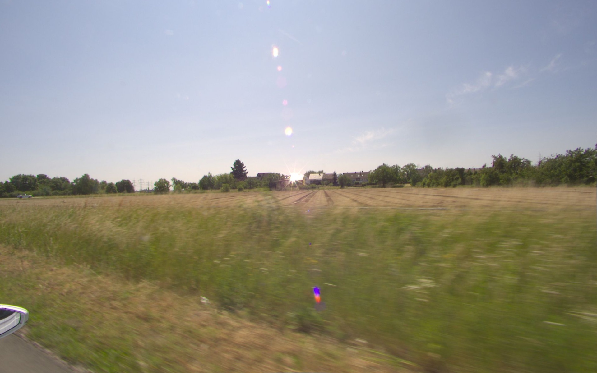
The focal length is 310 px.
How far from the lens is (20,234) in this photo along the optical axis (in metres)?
9.17

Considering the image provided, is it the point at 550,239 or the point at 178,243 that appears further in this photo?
the point at 178,243

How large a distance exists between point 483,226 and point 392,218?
5.44 ft

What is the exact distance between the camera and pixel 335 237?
6111 mm

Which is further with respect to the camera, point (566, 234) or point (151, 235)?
point (151, 235)

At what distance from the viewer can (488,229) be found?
17.4ft

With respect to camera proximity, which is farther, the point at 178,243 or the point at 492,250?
the point at 178,243

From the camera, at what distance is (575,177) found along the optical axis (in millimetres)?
46229

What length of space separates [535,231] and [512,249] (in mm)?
1180

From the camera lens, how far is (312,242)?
6042 mm

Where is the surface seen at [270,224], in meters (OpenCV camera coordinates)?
(-0.62, 0.69, 6.75)

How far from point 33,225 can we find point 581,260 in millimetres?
13176

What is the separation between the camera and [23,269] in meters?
6.18

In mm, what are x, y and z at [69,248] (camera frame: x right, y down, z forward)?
(-5346, 1258, 7117)

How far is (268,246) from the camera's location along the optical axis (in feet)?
18.9

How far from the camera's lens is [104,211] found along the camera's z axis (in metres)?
8.83

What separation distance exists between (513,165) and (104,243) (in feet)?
240

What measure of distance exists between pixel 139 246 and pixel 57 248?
12.4 ft

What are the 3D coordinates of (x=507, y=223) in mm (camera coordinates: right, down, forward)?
(3303, 472, 4830)

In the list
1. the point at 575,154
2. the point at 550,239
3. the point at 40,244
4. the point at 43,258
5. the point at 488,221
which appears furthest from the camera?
the point at 575,154

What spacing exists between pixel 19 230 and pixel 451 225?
38.6 ft

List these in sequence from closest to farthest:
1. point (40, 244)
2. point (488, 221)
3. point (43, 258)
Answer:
point (488, 221), point (43, 258), point (40, 244)

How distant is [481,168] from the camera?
72885 millimetres
